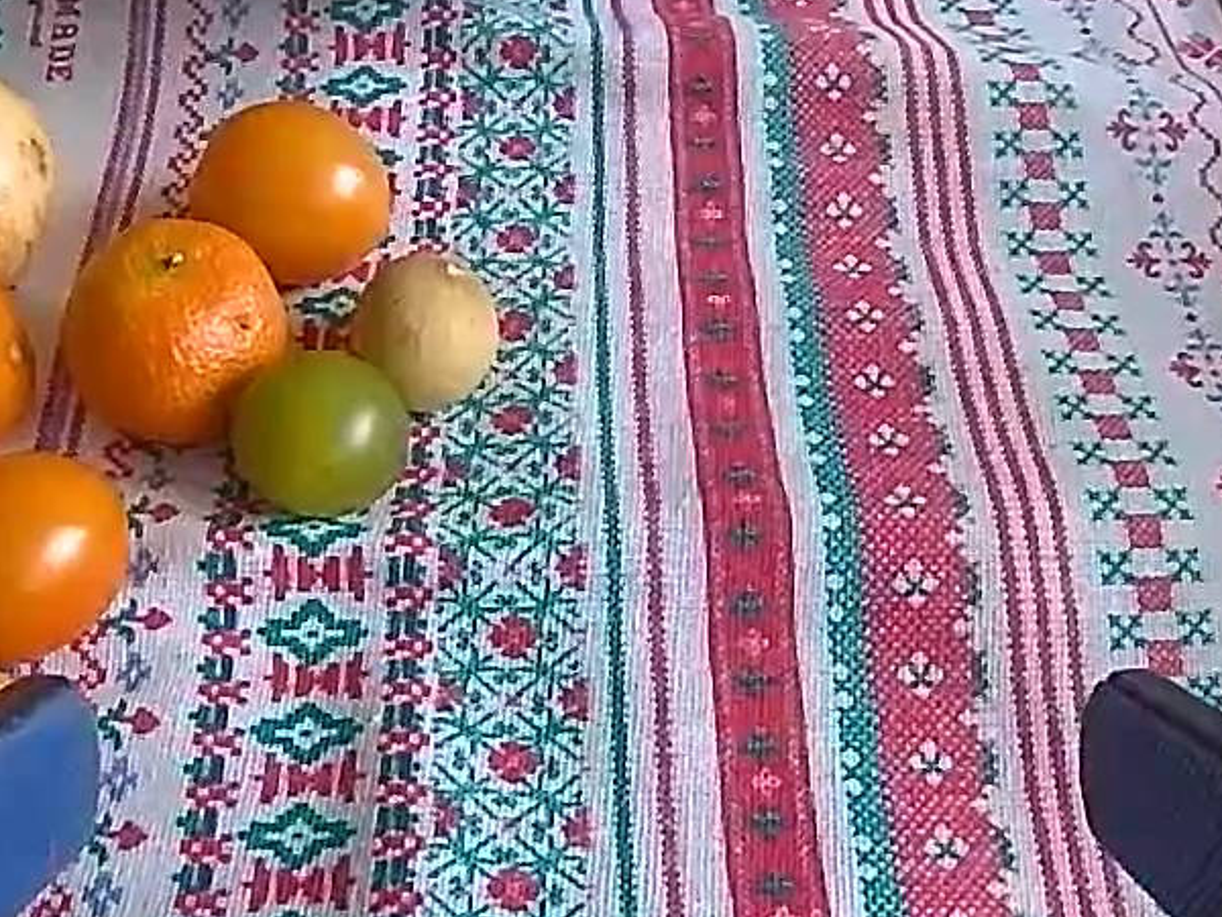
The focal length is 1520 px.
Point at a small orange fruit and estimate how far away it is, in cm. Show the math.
Pixel: (176, 314)
Endpoints: (101, 420), (239, 236)
Span in the image = sqrt((239 - 101)^2 + (420 - 236)^2) = 230 px
Actual span: about 3.8 cm
Distance = focal length * actual span / span in the image = 1520 * 3.8 / 230 = 25.1 cm
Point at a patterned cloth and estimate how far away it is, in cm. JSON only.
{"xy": [990, 314], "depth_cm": 27.8}
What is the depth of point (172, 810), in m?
0.212
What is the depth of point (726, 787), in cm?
21.8
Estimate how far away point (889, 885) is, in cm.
20.9
